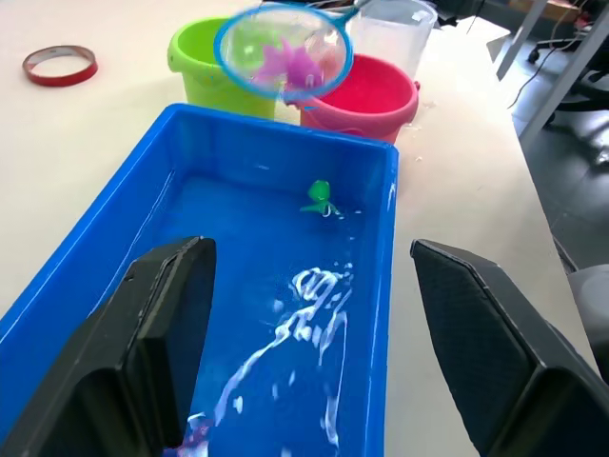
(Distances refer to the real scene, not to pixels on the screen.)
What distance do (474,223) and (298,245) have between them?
182 mm

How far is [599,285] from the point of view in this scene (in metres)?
0.342

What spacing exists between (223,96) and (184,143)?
56 mm

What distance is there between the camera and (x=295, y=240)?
0.978 ft

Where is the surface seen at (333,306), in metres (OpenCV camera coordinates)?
(0.023, 0.055, 0.262)

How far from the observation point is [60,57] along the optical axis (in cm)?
47.7

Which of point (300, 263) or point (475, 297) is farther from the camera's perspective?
point (300, 263)

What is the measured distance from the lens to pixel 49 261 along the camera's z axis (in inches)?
7.71

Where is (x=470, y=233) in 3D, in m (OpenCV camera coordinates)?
(0.159, 0.006, 0.348)

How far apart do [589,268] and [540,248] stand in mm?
67

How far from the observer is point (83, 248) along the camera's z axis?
21.4 cm

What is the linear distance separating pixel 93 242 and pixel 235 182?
0.450 feet

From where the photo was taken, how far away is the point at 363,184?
30.5cm

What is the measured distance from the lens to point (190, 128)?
296mm

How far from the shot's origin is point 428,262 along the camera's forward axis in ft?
0.293

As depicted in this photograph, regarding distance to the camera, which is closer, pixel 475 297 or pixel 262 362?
pixel 475 297

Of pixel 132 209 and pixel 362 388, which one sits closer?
pixel 362 388
